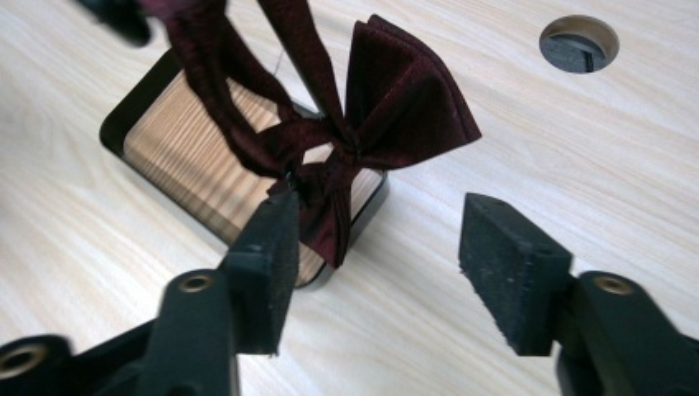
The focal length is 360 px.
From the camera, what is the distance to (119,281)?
0.820ft

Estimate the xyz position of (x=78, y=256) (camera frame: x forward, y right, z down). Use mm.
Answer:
(263, -200, 44)

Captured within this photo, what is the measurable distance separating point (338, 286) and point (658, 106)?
229mm

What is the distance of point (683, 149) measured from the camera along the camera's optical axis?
0.211 meters

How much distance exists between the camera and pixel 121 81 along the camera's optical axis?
1.021 ft

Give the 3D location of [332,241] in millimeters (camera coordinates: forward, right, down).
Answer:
(182, -8, 22)

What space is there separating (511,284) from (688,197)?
20.3cm

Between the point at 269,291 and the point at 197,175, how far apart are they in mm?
210

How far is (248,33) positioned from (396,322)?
25.7 centimetres

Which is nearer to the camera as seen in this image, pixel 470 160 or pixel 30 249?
pixel 470 160

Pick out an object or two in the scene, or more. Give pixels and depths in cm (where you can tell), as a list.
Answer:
- bow tie [363, 124]
- tray [185, 152]: 26.4 cm

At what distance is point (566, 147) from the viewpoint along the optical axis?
8.82 inches

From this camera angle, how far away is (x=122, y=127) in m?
0.273

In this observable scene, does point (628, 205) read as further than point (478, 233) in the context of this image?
Yes

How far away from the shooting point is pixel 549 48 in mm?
250

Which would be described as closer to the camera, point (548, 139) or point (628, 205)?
point (628, 205)

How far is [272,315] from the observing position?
73 millimetres

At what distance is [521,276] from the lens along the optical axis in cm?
7.2
